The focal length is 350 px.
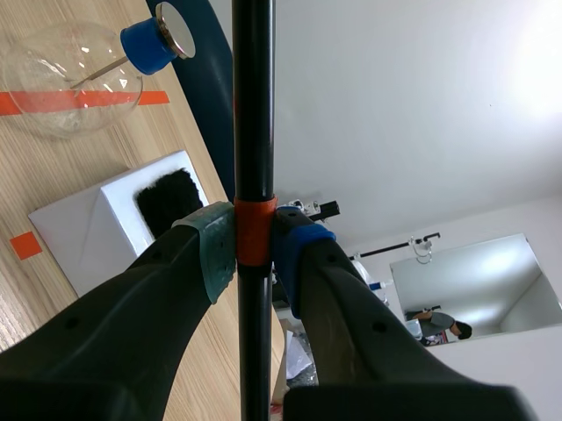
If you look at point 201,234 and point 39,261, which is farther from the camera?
point 39,261

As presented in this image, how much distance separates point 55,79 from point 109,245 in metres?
0.149

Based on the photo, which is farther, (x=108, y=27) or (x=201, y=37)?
(x=201, y=37)

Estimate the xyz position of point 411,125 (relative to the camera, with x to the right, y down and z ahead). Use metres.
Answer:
(0.593, -0.394, 1.627)

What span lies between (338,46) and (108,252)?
4.119 feet

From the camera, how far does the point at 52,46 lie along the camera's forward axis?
0.293 meters

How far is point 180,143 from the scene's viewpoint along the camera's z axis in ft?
1.788

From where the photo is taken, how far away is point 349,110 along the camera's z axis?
1.546 meters

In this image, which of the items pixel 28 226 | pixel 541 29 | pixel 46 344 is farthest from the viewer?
pixel 541 29

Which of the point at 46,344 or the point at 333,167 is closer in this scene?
the point at 46,344

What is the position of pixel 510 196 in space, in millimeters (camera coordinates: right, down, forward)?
(1409, -79, 2139)

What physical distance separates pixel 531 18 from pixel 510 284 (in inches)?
66.96

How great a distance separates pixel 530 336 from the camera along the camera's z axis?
2079 millimetres

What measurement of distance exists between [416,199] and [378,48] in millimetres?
1127

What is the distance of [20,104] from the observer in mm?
296

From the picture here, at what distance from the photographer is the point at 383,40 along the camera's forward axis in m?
1.277

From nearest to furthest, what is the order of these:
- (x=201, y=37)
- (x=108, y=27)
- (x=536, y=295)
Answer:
(x=108, y=27)
(x=201, y=37)
(x=536, y=295)

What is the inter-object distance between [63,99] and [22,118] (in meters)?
0.044

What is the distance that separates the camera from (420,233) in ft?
8.177

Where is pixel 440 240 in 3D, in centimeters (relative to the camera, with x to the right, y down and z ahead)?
(108.1, 22.6, 240.6)

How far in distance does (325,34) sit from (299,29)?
0.325 ft

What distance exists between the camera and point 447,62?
1354mm

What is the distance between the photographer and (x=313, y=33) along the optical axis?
1.254m
